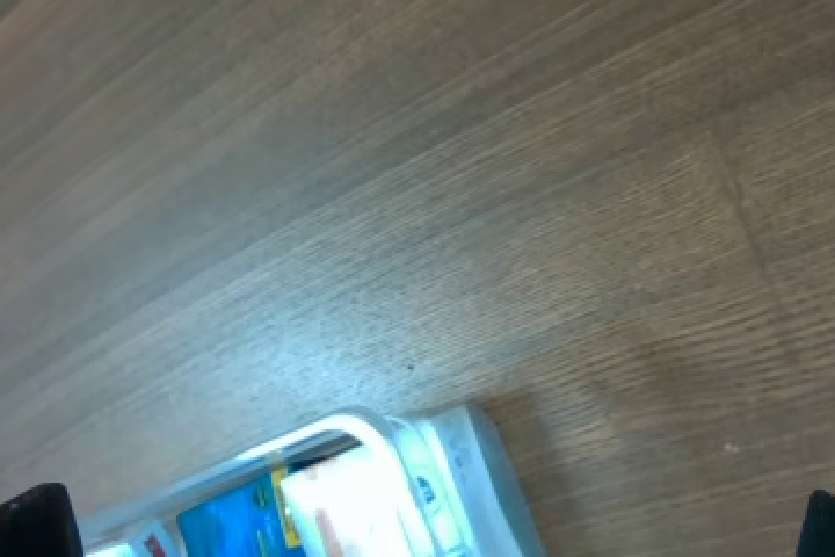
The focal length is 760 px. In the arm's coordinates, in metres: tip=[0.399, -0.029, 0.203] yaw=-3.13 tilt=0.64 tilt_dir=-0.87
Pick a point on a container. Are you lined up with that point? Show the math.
Container: at (390, 486)
Where the gripper would land if it went straight down: (702, 368)
Offset right in the image ≈ -0.112 m
Offset up in the image ≈ -0.047 m
Image right, in the arm's axes = (cos(yaw), sin(yaw)) = (cos(-3.13), sin(-3.13)) = (-1.000, -0.012)
Image up, in the arm's axes = (-sin(yaw), cos(yaw)) = (0.012, -1.000)
Move = offset right * image right + offset up * image up = -0.112 * (-1.000, -0.012) + (-0.047) * (0.012, -1.000) = (0.111, 0.048) m
Target = tip + move = (0.399, -0.029) + (0.111, 0.048) = (0.510, 0.019) m
Length of the move = sqrt(0.111^2 + 0.048^2) = 0.121 m
Lined up (within 0.02 m)? 0.121 >= 0.02, so no
